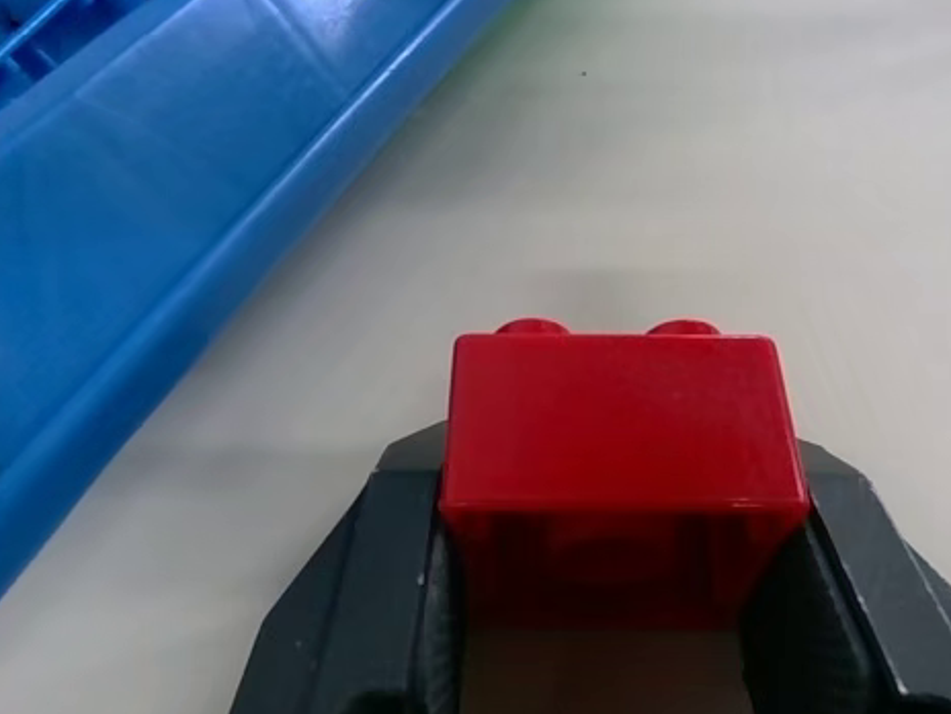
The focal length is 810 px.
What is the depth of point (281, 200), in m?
0.086
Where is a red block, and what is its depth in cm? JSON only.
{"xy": [624, 472], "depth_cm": 7.2}
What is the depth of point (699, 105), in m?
0.144
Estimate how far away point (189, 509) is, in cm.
9.7
